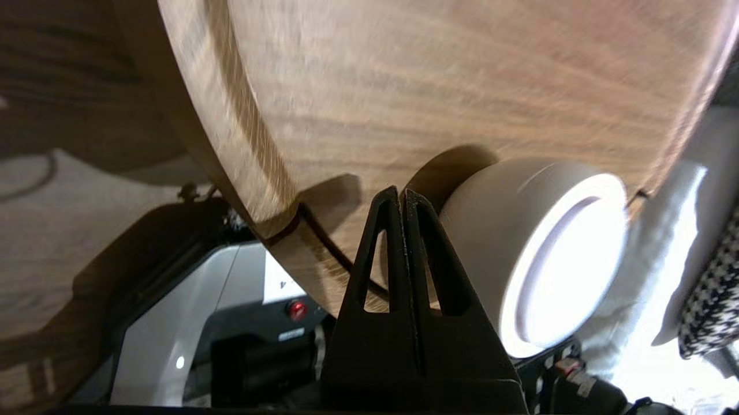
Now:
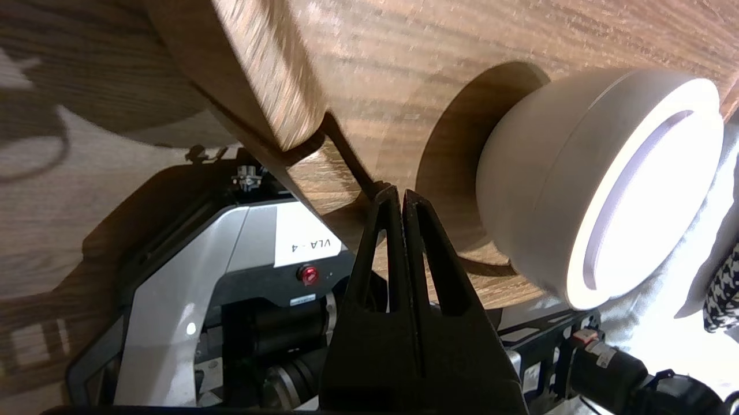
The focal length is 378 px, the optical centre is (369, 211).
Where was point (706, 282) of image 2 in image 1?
[679, 310]
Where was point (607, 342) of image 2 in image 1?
[588, 371]
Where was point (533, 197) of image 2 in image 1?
[465, 265]
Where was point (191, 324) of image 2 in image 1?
[181, 361]
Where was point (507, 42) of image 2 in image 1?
[448, 132]
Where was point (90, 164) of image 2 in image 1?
[84, 204]
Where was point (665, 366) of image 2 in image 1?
[644, 394]
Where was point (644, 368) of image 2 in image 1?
[624, 397]
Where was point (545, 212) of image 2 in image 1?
[474, 278]
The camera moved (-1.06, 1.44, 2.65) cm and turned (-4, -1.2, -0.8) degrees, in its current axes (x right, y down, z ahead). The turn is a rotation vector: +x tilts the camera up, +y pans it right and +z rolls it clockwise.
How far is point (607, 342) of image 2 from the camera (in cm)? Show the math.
Match in image 1: (588, 371)
Lens distortion: small
Without the rotation = (588, 371) rotated by (4, 1.2, 0.8) degrees = (591, 345)
Disparity in x = 591 - 607 = -16 px
Pixels from centre = 591 - 369 = 222 px
Depth = (focal length * move right - pixels from centre * move ahead) / disparity = (378 * (-1.06) - 222 * 2.65) / (-16) = (-400.68 - 588.3) / (-16) = -988.98 / (-16) = 61.8 cm
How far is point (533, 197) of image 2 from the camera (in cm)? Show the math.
Match in image 1: (465, 265)
Lens distortion: small
Without the rotation = (465, 265) rotated by (4, 1.2, 0.8) degrees = (472, 240)
Disparity in x = 472 - 533 = -61 px
Pixels from centre = 472 - 369 = 103 px
Depth = (focal length * move right - pixels from centre * move ahead) / disparity = (378 * (-1.06) - 103 * 2.65) / (-61) = (-400.68 - 272.95) / (-61) = -673.63 / (-61) = 11.0 cm
